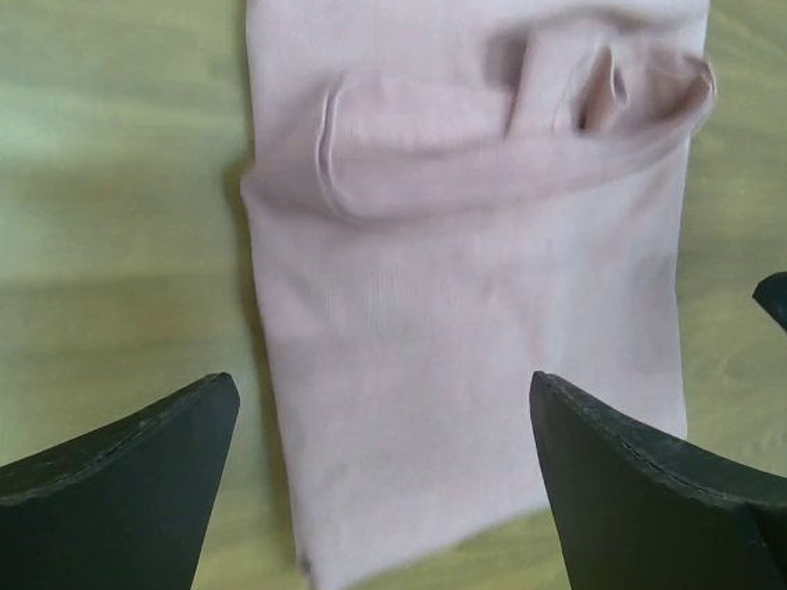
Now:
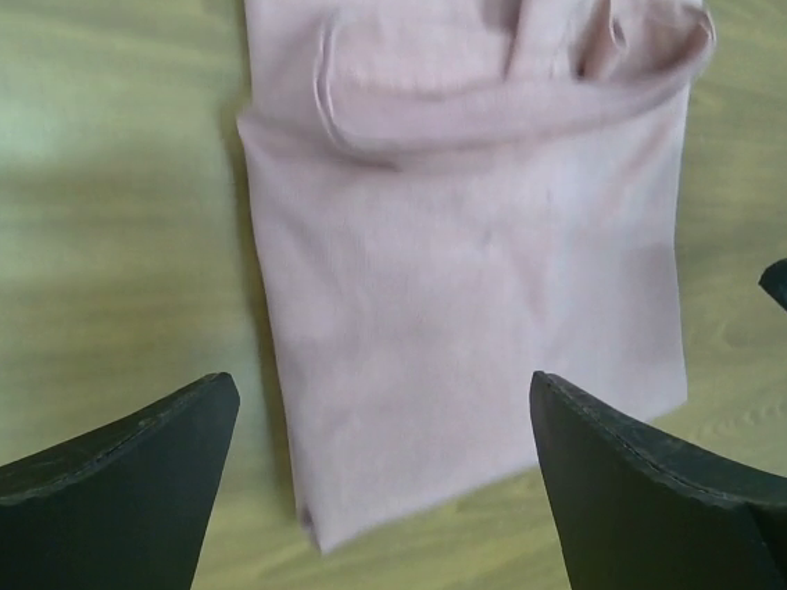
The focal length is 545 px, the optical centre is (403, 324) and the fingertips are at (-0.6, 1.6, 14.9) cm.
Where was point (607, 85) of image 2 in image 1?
[608, 137]
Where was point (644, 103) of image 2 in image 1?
[645, 157]
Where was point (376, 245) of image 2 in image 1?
[376, 299]
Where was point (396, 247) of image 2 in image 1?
[396, 301]
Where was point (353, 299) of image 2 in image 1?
[353, 350]
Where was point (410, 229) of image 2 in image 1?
[410, 283]
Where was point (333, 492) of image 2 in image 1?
[332, 539]
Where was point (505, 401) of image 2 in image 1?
[507, 447]
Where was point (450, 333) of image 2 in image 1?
[451, 382]
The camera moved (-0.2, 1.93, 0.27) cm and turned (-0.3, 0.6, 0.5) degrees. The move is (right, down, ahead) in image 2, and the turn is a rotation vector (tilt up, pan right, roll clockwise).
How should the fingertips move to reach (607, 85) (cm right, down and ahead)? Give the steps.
Same point in image 1: (608, 137)
Lens distortion: small
Corrected for the turn = (608, 137) rotated by (0.3, -0.6, -0.5) degrees = (600, 133)
Parallax in y = 133 - 85 = 48 px
Pixels from centre = 133 - 324 = -191 px
Depth = (focal length × move down - pixels from centre × move ahead) / parallax = (545 × 1.93 - (-191) × 0.27) / 48 = (1051.85 - (-51.57)) / 48 = 1103.42 / 48 = 23.0 cm
Right of the camera ≈ 8.7 cm
Down from the camera ≈ -10.2 cm
From the fingertips = (right, down, depth) - fingertips = (8.7, -10.2, 23.0) - (-0.6, 1.6, 14.9) = (9.3, -11.8, 8.1) cm
Between the fingers? no
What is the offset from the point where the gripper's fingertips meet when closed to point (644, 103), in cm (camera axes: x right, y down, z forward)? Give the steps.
Same point in image 1: (645, 157)
Lens distortion: small
Corrected for the turn = (645, 157) rotated by (0.3, -0.6, -0.5) degrees = (637, 153)
Parallax in y = 153 - 103 = 50 px
Pixels from centre = 153 - 324 = -171 px
Depth = (focal length × move down - pixels from centre × move ahead) / parallax = (545 × 1.93 - (-171) × 0.27) / 50 = (1051.85 - (-46.17)) / 50 = 1098.02 / 50 = 22.0 cm
Right of the camera = (x - centre x) × depth / focal length = (644 - 403) × 22.0 / 545 = 9.7 cm
Down from the camera = (y - centre y) × depth / focal length = (103 - 324) × 22.0 / 545 = -8.9 cm
From the fingertips = (right, down, depth) - fingertips = (9.7, -8.9, 22.0) - (-0.6, 1.6, 14.9) = (10.3, -10.5, 7.1) cm
Between the fingers? no
